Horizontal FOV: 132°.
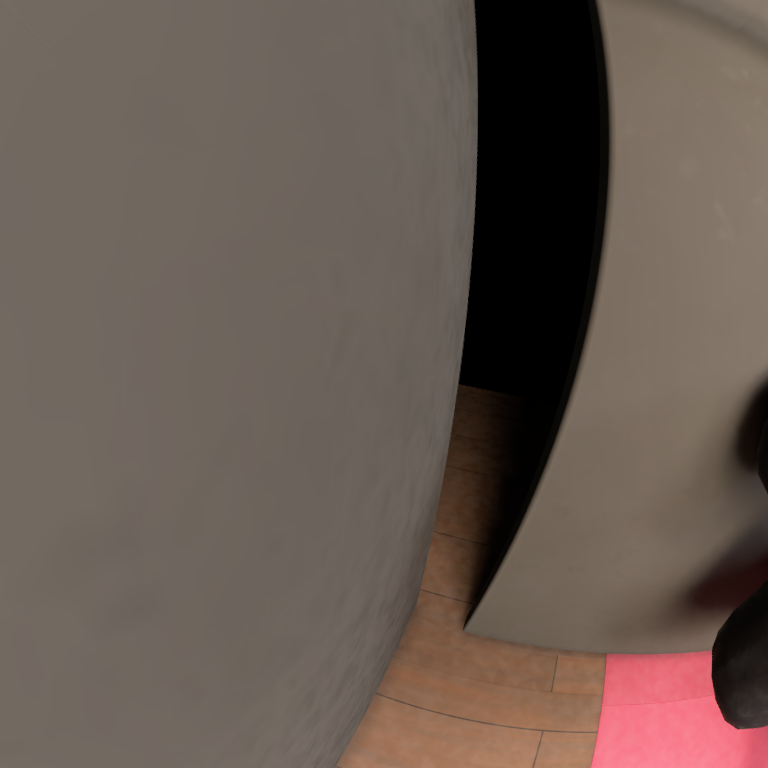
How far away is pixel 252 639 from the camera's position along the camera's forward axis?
110mm

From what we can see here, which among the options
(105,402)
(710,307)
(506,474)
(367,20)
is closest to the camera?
(105,402)

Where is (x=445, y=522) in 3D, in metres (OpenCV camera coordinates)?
(0.261, 0.588, 1.311)

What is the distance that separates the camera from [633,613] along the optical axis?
1.855ft

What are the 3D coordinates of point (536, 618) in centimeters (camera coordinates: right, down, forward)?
(42.9, 65.9, 70.2)

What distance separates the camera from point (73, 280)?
39 mm

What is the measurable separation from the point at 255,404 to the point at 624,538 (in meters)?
0.718

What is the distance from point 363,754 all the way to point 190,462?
108.5 centimetres

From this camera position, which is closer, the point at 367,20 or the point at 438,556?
the point at 367,20

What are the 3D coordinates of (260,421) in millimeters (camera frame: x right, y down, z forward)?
(-40, 12, 103)

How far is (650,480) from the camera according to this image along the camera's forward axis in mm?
425

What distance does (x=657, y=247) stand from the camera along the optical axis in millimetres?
296

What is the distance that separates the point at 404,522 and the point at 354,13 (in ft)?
1.452

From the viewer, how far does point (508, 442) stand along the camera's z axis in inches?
70.59

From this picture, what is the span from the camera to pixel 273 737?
13.4cm

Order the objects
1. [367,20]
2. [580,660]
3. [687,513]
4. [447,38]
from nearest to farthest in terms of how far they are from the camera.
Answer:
[367,20] → [447,38] → [687,513] → [580,660]

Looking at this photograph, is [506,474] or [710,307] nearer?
[710,307]

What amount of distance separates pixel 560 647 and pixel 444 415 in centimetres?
99.3

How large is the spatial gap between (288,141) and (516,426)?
206.3 centimetres

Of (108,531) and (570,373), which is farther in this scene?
(570,373)

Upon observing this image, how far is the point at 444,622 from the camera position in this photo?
908mm

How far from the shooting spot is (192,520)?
0.078 meters

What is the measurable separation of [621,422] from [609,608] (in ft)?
1.983
